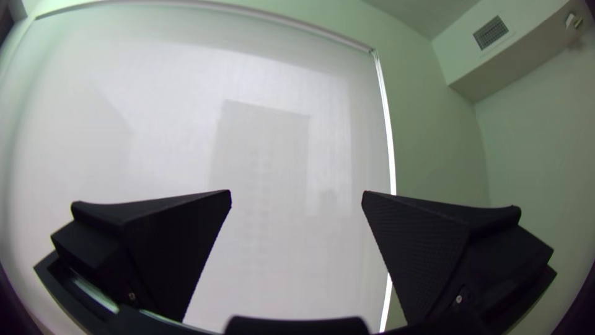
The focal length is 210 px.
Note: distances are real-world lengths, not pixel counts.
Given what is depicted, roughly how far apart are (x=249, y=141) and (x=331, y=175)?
230mm

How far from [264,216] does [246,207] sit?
0.046 metres

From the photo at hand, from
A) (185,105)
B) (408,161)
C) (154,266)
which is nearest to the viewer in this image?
(154,266)

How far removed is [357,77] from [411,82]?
0.315 metres

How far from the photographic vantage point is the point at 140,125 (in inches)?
16.58

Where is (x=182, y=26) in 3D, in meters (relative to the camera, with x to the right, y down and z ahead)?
(-0.366, -0.366, 0.528)

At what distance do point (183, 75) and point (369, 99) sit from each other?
0.588m

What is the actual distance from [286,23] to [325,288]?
830mm

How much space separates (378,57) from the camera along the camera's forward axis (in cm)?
77.5

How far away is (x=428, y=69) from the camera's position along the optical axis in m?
0.936

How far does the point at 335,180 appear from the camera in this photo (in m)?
0.558

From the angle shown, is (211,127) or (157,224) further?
(211,127)

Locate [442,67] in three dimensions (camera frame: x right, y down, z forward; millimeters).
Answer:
(886, -461, 1032)

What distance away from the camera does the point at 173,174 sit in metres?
0.424

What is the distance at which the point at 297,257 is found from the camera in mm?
463

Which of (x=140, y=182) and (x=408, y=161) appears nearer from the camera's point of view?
(x=140, y=182)

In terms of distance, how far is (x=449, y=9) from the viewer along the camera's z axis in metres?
0.854

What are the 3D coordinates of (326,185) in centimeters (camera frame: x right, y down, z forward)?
(7.3, 11.2, 54.4)

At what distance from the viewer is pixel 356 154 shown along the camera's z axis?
0.605 metres

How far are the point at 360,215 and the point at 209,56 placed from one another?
2.021 feet

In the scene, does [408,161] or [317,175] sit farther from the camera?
[408,161]

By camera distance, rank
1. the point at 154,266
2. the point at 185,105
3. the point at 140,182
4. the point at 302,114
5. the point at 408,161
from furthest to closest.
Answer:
the point at 408,161 > the point at 302,114 > the point at 185,105 > the point at 140,182 > the point at 154,266

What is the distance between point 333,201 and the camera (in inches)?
21.20
